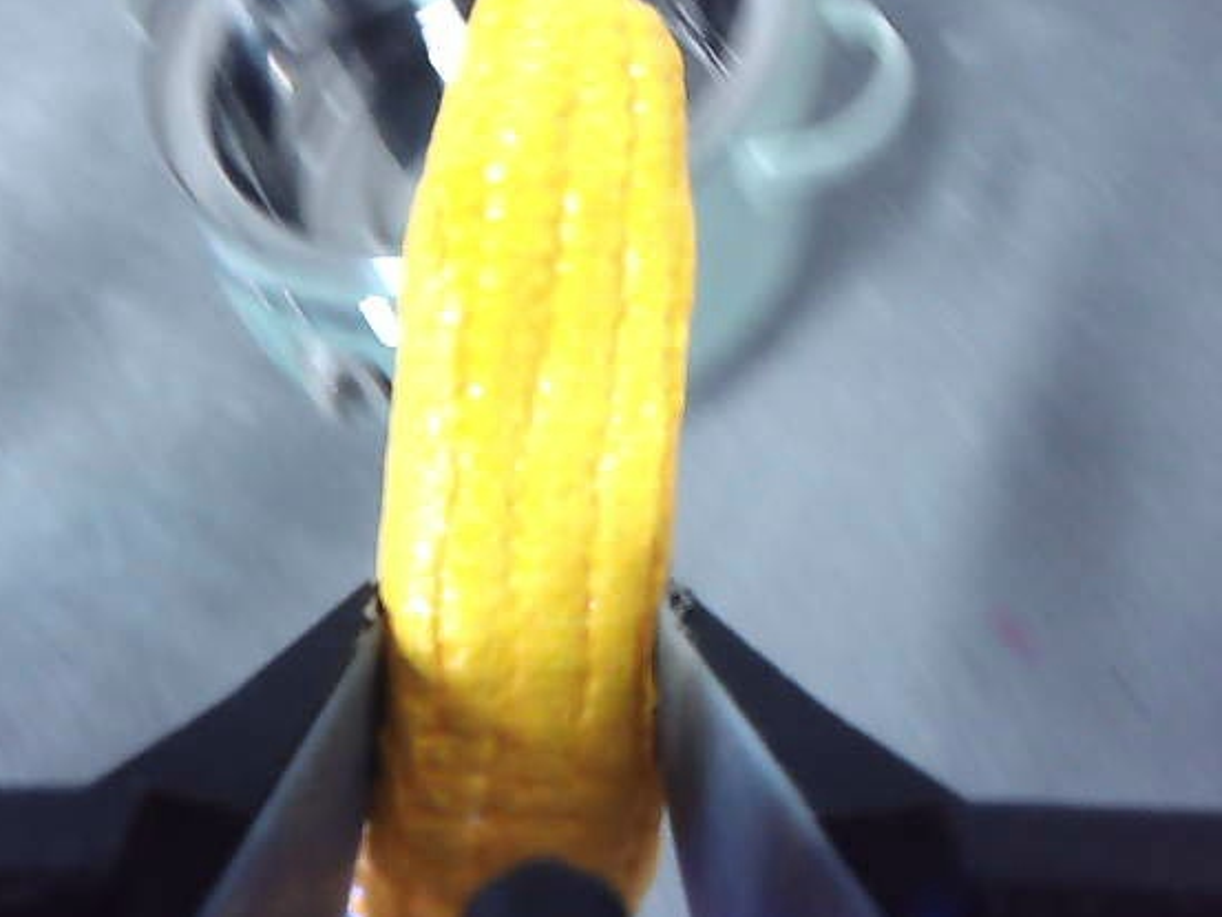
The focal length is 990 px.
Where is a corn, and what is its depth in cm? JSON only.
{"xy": [546, 294], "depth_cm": 11.4}
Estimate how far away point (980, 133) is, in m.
0.44
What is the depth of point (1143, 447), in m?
0.37
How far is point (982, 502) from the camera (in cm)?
37.0
